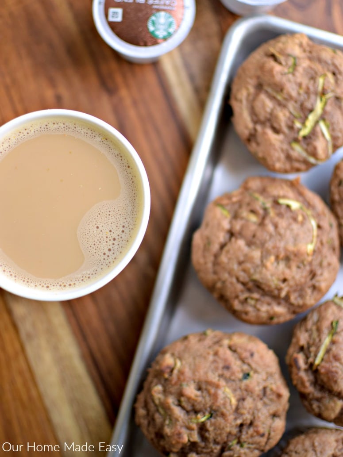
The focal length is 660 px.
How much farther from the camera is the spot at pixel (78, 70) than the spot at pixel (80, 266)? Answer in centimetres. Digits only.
5.2
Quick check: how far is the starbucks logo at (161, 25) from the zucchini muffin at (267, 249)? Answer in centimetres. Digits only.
12.6
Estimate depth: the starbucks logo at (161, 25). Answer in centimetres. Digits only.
33.3
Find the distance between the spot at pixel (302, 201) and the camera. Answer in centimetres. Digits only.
32.9
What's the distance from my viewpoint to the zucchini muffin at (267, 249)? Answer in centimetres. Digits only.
31.8
